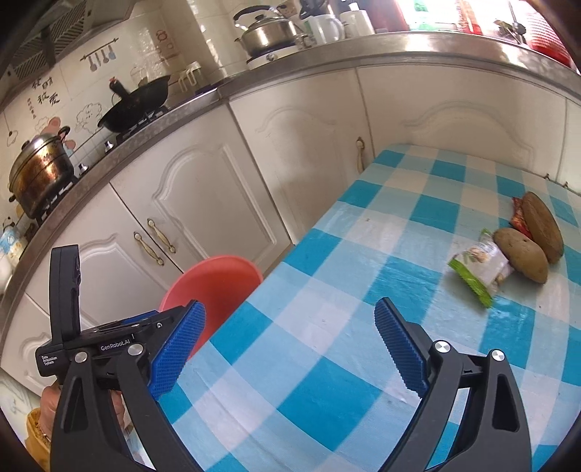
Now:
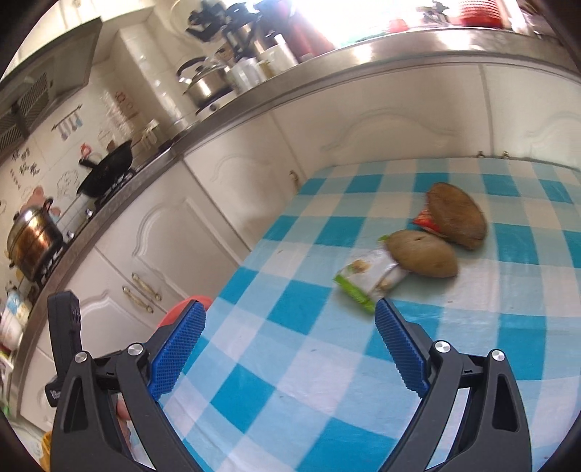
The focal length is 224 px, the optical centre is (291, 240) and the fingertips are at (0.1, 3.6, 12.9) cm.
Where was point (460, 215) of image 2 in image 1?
[548, 228]
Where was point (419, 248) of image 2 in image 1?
[528, 250]
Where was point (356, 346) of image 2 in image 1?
[472, 343]
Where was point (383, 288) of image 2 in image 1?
[498, 283]
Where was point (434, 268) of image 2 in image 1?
[537, 272]
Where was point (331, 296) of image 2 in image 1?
[441, 282]
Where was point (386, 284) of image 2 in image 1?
[502, 279]
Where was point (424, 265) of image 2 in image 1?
[530, 268]
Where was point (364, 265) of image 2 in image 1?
[482, 255]
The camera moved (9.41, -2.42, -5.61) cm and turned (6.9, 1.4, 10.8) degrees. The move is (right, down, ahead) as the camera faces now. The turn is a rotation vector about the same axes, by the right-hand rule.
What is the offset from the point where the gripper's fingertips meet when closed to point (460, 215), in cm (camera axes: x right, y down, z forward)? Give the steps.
In image 1: (548, 228)
Lens distortion: too large to triangulate
Depth by eye ≈ 17.9 cm
Right of the camera ≈ 17.1 cm
Down from the camera ≈ -2.6 cm
Offset = (right, down, depth) - fingertips = (17.1, -2.6, 17.9) - (0.1, 3.6, 12.9) = (17.0, -6.2, 5.0) cm
Would closing now pinch that exact spot? no
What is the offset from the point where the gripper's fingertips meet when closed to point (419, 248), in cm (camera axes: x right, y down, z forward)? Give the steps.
In image 1: (528, 250)
Lens distortion: too large to triangulate
Depth by eye ≈ 17.4 cm
Right of the camera ≈ 11.2 cm
Down from the camera ≈ 0.7 cm
Offset = (right, down, depth) - fingertips = (11.2, 0.7, 17.4) - (0.1, 3.6, 12.9) = (11.1, -2.9, 4.5) cm
Would closing now pinch that exact spot? no
